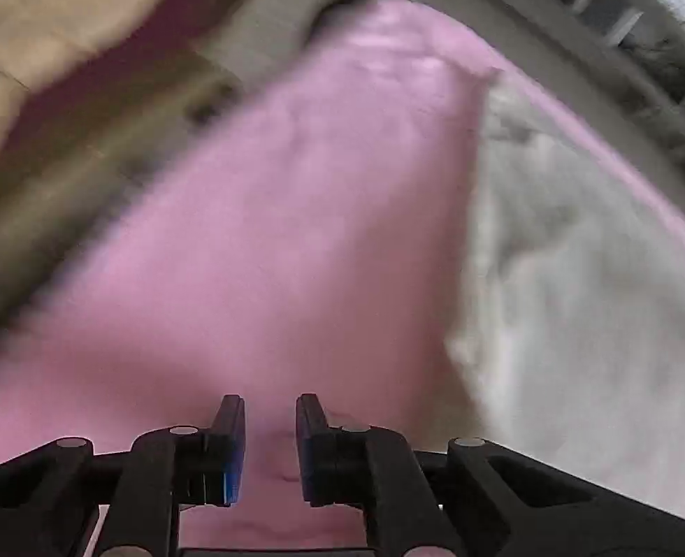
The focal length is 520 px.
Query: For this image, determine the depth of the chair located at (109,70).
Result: About 18.1 centimeters
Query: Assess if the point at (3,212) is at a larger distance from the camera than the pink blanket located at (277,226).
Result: Nope
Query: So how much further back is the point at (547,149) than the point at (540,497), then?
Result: About 30.1 centimeters
